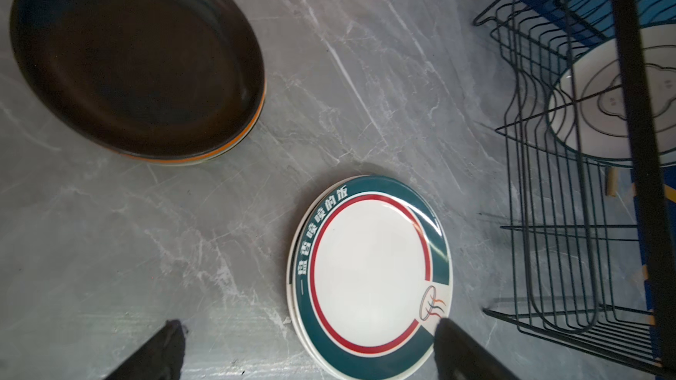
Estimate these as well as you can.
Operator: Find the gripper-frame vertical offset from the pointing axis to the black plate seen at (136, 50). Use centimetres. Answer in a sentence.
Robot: In the gripper's frame, the black plate sits relative to its pointing line, up or down, at 8.7 cm up.
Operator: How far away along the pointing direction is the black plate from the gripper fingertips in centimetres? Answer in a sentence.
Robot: The black plate lies ahead of the gripper tips, along the gripper axis, by 15.0 cm.
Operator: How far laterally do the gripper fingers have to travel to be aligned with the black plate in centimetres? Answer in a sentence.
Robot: Centering the tool tip on the black plate calls for a sideways translation of 12.4 cm left.
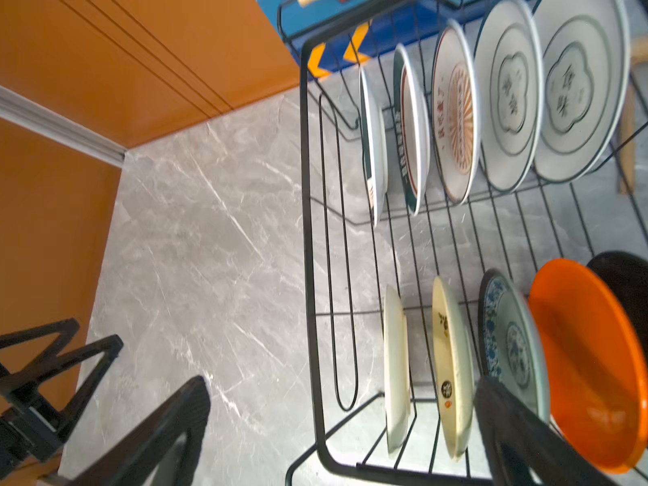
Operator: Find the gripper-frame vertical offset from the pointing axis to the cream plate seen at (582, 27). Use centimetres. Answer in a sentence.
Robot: In the gripper's frame, the cream plate seen at (582, 27) sits relative to its pointing line, up or down, at 13.1 cm up.
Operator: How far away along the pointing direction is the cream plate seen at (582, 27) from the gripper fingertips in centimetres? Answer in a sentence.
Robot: The cream plate seen at (582, 27) lies ahead of the gripper tips, along the gripper axis, by 21.9 cm.
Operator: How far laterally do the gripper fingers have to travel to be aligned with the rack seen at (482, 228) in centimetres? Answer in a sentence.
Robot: Centering the tool tip on the rack seen at (482, 228) calls for a sideways translation of 18.3 cm right.
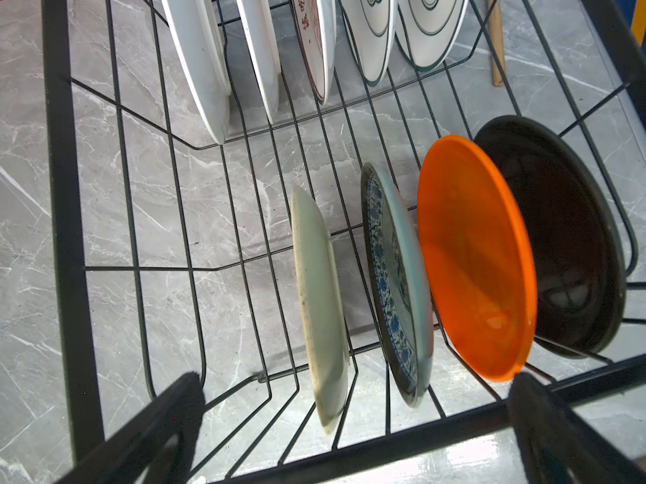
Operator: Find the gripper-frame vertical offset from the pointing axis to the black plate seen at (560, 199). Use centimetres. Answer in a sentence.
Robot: In the gripper's frame, the black plate seen at (560, 199) sits relative to its pointing line, up or down, at 2.1 cm up.
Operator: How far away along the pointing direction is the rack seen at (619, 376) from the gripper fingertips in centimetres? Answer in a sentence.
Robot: The rack lies ahead of the gripper tips, along the gripper axis, by 2.1 cm.
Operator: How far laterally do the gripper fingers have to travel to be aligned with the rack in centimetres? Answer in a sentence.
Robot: Centering the tool tip on the rack calls for a sideways translation of 10.9 cm right.
